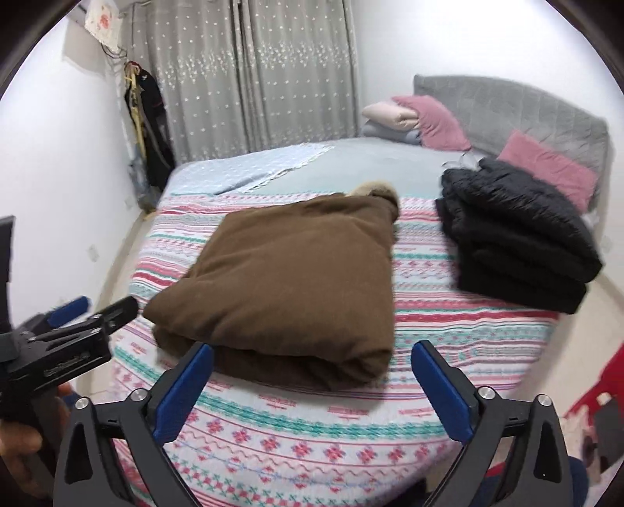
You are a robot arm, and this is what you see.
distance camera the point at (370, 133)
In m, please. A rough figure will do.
1.78 metres

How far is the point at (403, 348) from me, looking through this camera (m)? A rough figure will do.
0.27 metres

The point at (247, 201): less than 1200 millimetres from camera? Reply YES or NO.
YES

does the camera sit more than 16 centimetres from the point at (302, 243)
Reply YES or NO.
YES

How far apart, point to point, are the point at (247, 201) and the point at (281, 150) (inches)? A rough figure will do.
38 inches

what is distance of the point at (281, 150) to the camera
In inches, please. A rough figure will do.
59 inches

